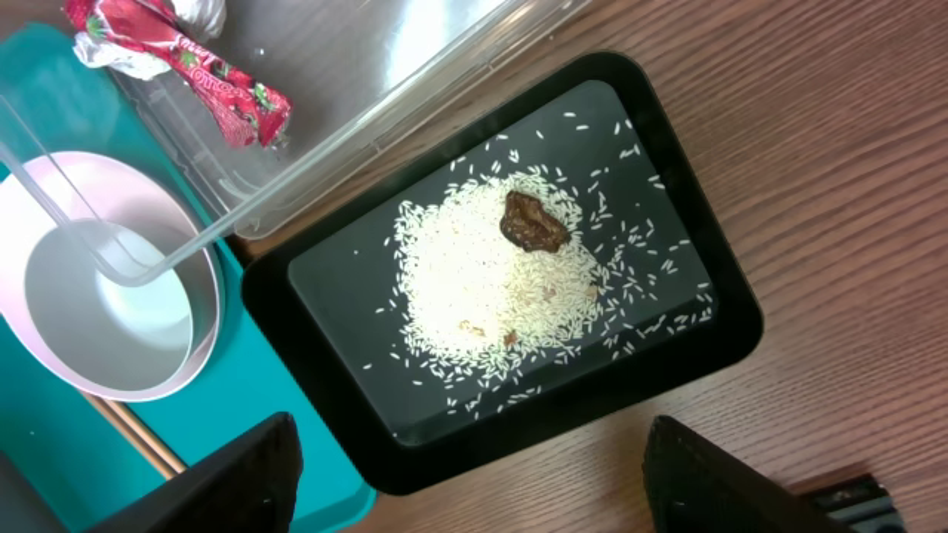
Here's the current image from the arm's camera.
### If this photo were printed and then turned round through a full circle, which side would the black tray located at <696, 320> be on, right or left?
right

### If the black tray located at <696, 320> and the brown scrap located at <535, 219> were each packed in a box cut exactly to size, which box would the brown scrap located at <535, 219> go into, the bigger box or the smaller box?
the smaller box

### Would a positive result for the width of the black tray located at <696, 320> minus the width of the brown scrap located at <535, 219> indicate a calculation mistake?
no

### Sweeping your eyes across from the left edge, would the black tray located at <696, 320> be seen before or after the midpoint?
after

